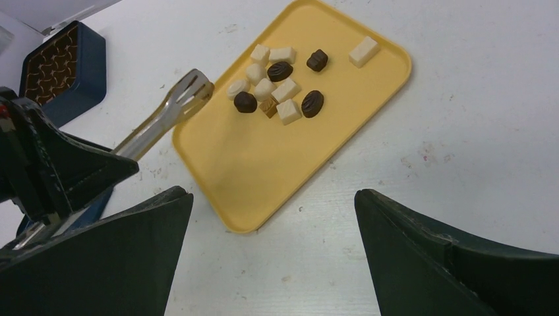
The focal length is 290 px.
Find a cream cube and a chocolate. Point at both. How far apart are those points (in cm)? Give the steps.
Cream cube: at (367, 49), depth ≈ 35.0 cm
Chocolate: at (280, 70), depth ≈ 39.6 cm
Difference across the image ≈ 10.7 cm
Depth difference = 39.6 - 35.0 = 4.6 cm
Total distance = √(difference across the image² + depth difference²) = √(10.7² + 4.6²) = 11.6 cm
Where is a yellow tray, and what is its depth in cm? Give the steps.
Position in the image: (251, 157)
Edge pixels: (201, 189), (364, 26)
Apparent size = √((364 - 201)² + (189 - 26)²) = 231 px
Actual size ≈ 30.9 cm
Distance from the camera = focal length × actual size / apparent size = 290 × 30.9 / 231 = 38.8 cm
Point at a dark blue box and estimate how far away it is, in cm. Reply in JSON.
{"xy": [64, 66], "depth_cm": 59.5}
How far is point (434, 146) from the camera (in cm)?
30.3
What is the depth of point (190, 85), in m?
0.334
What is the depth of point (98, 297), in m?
0.074
